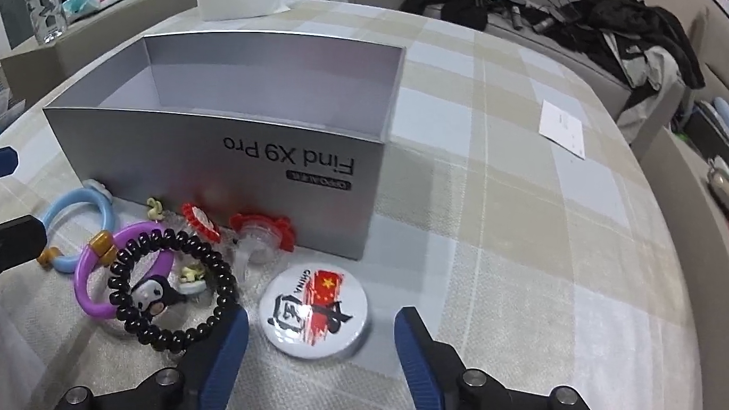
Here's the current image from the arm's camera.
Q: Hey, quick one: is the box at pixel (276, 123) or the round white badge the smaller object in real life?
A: the round white badge
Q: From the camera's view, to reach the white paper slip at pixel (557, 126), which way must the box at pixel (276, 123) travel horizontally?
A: right
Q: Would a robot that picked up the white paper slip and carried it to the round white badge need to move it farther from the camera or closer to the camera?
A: closer
